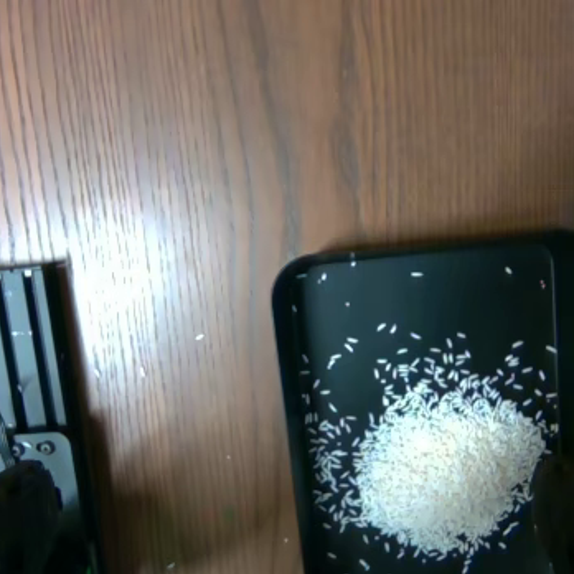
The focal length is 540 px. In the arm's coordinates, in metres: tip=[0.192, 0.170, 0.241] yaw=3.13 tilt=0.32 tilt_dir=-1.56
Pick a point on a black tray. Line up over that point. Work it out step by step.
Black tray: pixel (533, 304)
Spot straight below the gripper: (289, 296)
Gap right in the image ~ 0.157 m
Gap up in the image ~ -0.003 m
Image right, in the arm's axes = (cos(yaw), sin(yaw)) = (cos(3.13), sin(3.13)) = (-1.000, 0.012)
Image up, in the arm's axes = (-sin(yaw), cos(yaw)) = (-0.012, -1.000)
Move = gap right * image right + gap up * image up = 0.157 * (-1.000, 0.012) + (-0.003) * (-0.012, -1.000) = (-0.157, 0.005) m
New position = tip + move = (0.192, 0.170) + (-0.157, 0.005) = (0.035, 0.175) m
Distance to move = sqrt((-0.157)**2 + 0.005**2) = 0.157 m
Lined up already (within 0.02 m)? 0.157 >= 0.02, so no
